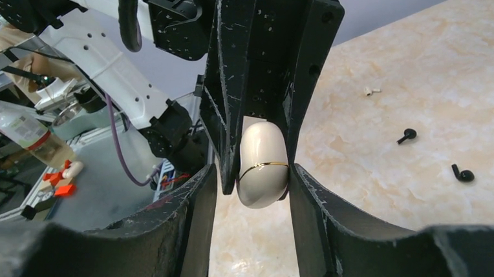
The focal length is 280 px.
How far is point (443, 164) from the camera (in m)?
0.38
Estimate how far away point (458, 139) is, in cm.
39.9
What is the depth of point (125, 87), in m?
0.44
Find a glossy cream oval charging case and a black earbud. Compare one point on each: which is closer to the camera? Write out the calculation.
Glossy cream oval charging case: pixel (263, 152), depth: about 14.0 cm
Black earbud: pixel (465, 175), depth: about 35.3 cm
Compare the depths: 14.0 < 35.3
Answer: glossy cream oval charging case
